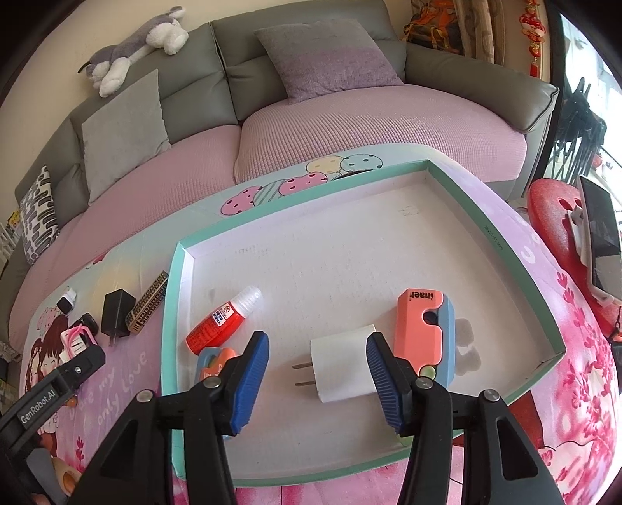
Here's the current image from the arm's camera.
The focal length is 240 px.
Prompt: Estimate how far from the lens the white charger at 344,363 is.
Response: Approx. 13.3 centimeters.

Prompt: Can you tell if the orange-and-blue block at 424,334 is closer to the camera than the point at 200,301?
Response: Yes.

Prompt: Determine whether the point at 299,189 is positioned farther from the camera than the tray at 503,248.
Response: Yes.

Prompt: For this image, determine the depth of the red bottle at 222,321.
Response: Approx. 17.5 centimeters.

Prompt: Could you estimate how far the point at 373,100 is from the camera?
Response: Approx. 48.4 centimeters.

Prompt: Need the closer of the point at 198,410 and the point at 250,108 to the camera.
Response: The point at 198,410.

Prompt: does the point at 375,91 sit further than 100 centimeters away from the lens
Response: No.

